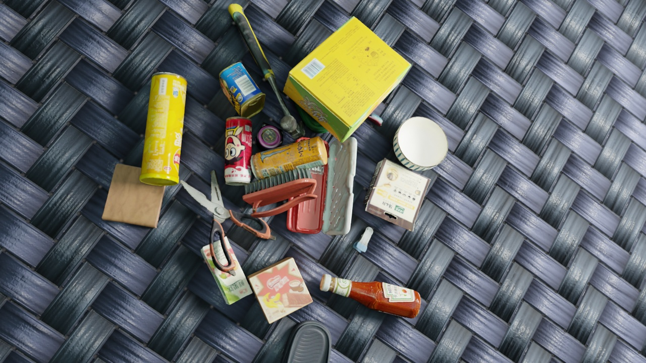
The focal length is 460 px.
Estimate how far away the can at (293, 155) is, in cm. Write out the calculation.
Endpoints: (251, 168), (326, 149)
Physical size ~ 15.4 cm
Apparent size = sqrt((326 - 251)**2 + (168 - 149)**2) = 77 px
Depth = focal length * physical size / apparent size = 460 * 15.4 / 77 = 92.0 cm
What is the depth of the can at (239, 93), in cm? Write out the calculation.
Endpoints: (225, 67), (257, 113)
Physical size ~ 11.2 cm
Apparent size = sqrt((257 - 225)**2 + (113 - 67)**2) = 56 px
Depth = focal length * physical size / apparent size = 460 * 11.2 / 56 = 92.0 cm
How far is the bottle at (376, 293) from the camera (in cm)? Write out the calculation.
Endpoints: (320, 281), (420, 306)
Physical size ~ 21.0 cm
Apparent size = sqrt((420 - 320)**2 + (306 - 281)**2) = 103 px
Depth = focal length * physical size / apparent size = 460 * 21.0 / 103 = 93.8 cm
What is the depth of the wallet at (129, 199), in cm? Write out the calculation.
Endpoints: (139, 167), (128, 223)
Physical size ~ 11.2 cm
Apparent size = sqrt((139 - 128)**2 + (223 - 167)**2) = 57 px
Depth = focal length * physical size / apparent size = 460 * 11.2 / 57 = 90.4 cm
